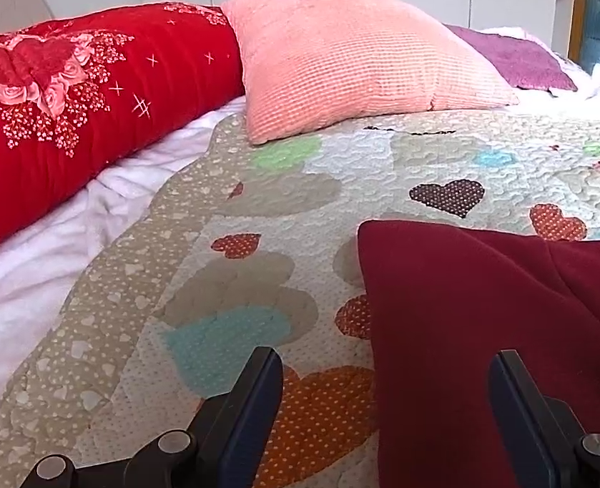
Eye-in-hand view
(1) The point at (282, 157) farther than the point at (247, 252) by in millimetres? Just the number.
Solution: 149
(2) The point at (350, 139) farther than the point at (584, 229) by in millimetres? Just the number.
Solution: 192
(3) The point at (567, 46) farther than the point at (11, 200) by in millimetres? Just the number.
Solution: 1726
